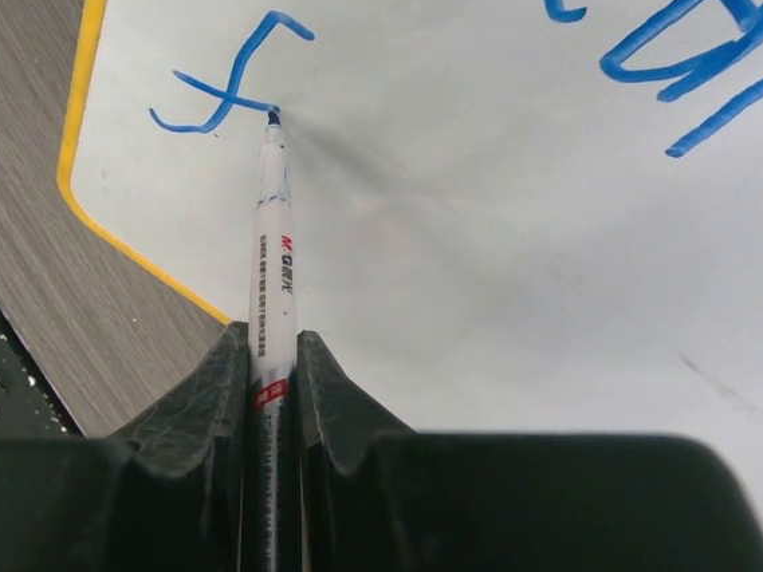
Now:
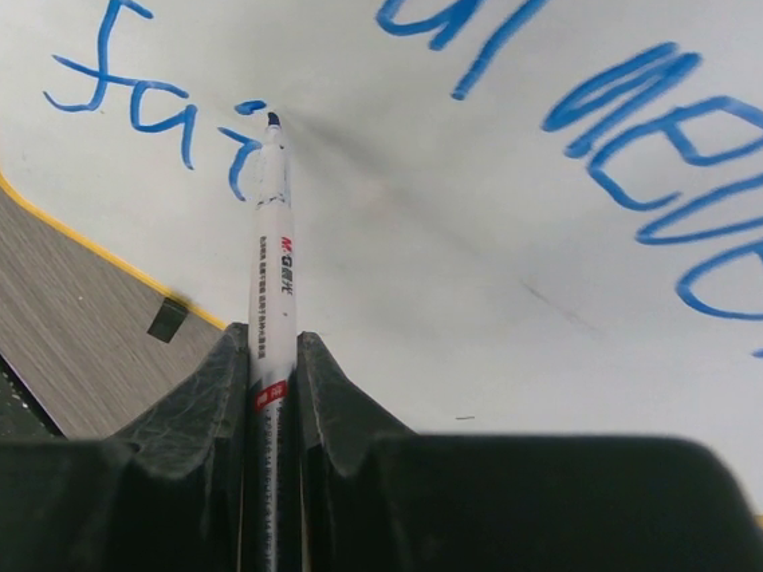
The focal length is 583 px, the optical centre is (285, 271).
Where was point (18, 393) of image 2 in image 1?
[57, 415]
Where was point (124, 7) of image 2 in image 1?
[281, 25]
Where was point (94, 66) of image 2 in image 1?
[222, 86]
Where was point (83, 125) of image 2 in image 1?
[189, 147]
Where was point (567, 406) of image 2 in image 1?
hidden
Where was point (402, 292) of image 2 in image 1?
[523, 354]
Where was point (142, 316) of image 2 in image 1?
[199, 344]
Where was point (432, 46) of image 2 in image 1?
[667, 105]
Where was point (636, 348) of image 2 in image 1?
out of view
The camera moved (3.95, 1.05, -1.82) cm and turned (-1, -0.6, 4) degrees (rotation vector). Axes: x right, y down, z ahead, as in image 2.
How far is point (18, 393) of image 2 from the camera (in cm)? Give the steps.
Match in image 1: (57, 415)
Lens distortion: small
Without the rotation = (57, 415) rotated by (1, 0.6, -4) degrees = (75, 419)
Parallax in x = 75 - 18 = 57 px
Pixels from centre = 75 - 285 = -210 px
Depth = (focal length × move right - pixels from centre × move ahead) / parallax = (583 × 3.95 - (-210) × (-1.82)) / 57 = (2302.85 - 382.2) / 57 = 1920.65 / 57 = 33.7 cm
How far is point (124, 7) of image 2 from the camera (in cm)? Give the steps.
Match in image 1: (281, 25)
Lens distortion: small
Without the rotation = (281, 25) rotated by (1, 0.6, -4) degrees = (269, 14)
Parallax in x = 269 - 124 = 145 px
Pixels from centre = 269 - 285 = -16 px
Depth = (focal length × move right - pixels from centre × move ahead) / parallax = (583 × 3.95 - (-16) × (-1.82)) / 145 = (2302.85 - 29.12) / 145 = 2273.73 / 145 = 15.7 cm
